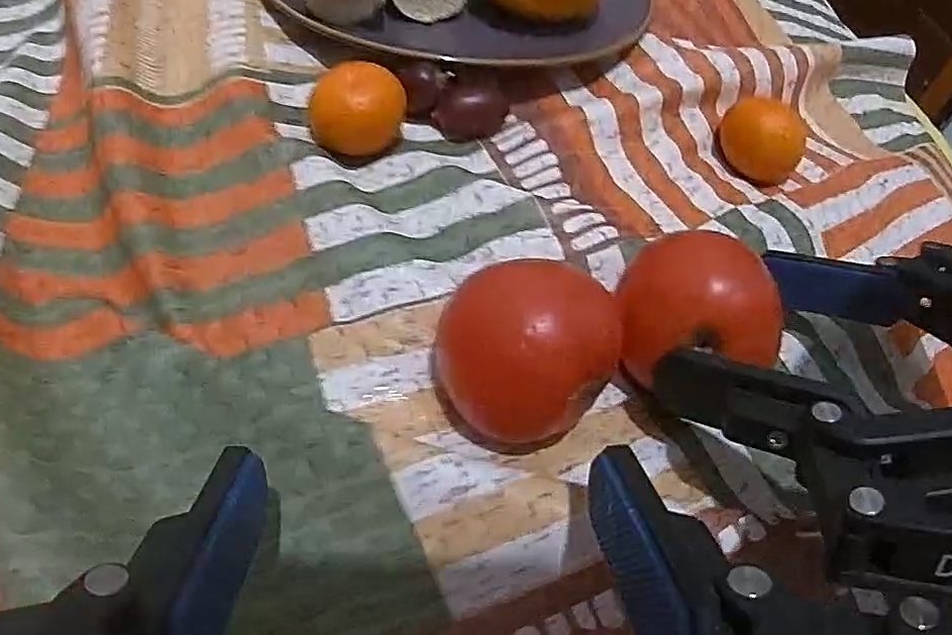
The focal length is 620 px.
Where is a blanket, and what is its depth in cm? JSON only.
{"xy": [27, 242], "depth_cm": 17.9}
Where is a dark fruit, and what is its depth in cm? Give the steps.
Pixel: (470, 110)
Endpoints: (432, 115), (507, 100)
Apparent span = √((507 − 432)² + (115 − 100)²) = 76 px
True span ≈ 2.9 cm
Distance = focal length × true span / apparent span = 620 × 2.9 / 76 = 23.7 cm
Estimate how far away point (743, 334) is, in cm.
14.5
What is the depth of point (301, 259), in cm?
18.4
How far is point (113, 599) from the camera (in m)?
0.070
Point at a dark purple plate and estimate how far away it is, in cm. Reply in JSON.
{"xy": [482, 36], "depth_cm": 25.3}
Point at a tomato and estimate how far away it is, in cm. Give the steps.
Pixel: (527, 337)
Endpoints: (464, 422), (583, 271)
Apparent span = √((583 − 464)² + (422 − 271)²) = 192 px
True span ≈ 4.6 cm
Distance = focal length × true span / apparent span = 620 × 4.6 / 192 = 14.9 cm
